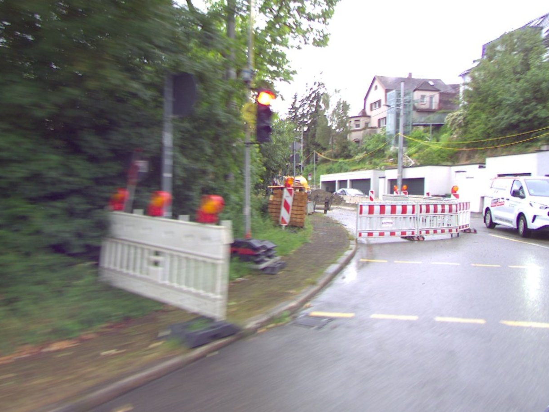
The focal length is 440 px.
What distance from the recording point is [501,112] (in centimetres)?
4147

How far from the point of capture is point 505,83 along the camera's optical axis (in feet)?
129

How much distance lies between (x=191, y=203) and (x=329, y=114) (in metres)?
61.6

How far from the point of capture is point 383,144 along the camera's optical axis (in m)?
56.5

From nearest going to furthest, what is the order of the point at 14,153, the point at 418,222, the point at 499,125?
the point at 14,153 < the point at 418,222 < the point at 499,125

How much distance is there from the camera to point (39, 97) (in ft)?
14.6

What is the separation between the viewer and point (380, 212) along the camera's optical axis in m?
12.9

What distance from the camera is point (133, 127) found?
229 inches

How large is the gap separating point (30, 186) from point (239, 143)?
7351mm

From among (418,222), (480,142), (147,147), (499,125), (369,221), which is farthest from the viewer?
(480,142)

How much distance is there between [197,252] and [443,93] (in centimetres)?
6822

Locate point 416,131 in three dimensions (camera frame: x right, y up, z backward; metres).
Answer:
(16.55, 8.58, -55.62)

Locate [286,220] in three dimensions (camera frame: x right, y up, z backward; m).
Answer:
(0.29, -0.40, -12.78)

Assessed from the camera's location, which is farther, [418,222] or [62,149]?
[418,222]

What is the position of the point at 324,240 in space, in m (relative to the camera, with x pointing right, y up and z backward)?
(1.19, -0.83, -11.44)

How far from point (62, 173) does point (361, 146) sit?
6151 centimetres

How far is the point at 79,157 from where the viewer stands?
5.26m

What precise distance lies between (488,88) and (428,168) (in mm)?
12252

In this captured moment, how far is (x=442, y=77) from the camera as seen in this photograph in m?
72.0

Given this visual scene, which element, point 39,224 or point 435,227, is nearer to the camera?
point 39,224

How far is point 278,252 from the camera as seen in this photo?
9.16 metres

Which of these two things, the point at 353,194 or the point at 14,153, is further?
the point at 353,194

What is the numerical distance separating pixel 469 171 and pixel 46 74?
32359 millimetres
